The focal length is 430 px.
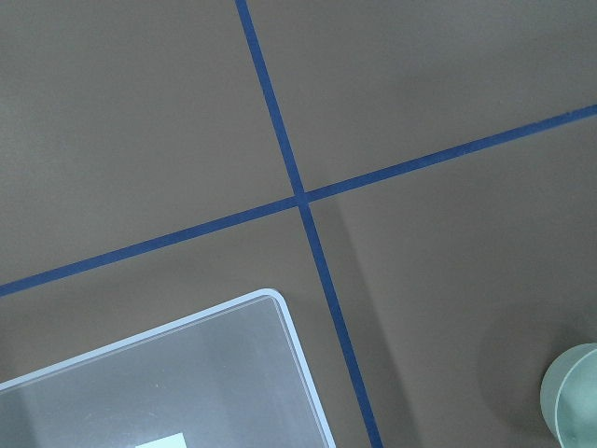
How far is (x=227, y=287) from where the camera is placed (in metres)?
0.40

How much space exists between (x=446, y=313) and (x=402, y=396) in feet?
0.28

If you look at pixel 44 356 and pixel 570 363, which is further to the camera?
pixel 44 356

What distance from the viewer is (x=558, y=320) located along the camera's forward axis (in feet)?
1.32

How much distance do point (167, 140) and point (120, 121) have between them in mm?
48

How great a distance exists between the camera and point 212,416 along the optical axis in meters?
0.40

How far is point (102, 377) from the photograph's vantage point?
1.311ft

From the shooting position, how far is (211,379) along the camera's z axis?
1.312 ft

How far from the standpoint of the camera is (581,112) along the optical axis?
411 mm

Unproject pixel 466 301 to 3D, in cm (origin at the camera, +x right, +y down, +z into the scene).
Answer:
(15.6, 7.0, 40.4)

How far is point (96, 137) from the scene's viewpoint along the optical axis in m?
0.41

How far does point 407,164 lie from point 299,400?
0.24 m

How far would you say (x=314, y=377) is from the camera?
15.79 inches

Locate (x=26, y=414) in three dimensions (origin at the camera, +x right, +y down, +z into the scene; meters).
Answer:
(-0.251, 0.174, 0.398)

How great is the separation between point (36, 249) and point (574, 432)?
0.53m

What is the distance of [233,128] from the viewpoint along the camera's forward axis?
410 mm

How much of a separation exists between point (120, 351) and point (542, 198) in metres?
0.42

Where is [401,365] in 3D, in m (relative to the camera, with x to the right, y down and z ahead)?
(0.095, 0.129, 0.402)

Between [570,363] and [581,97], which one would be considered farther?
[581,97]

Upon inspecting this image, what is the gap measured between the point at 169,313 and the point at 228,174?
0.461 ft
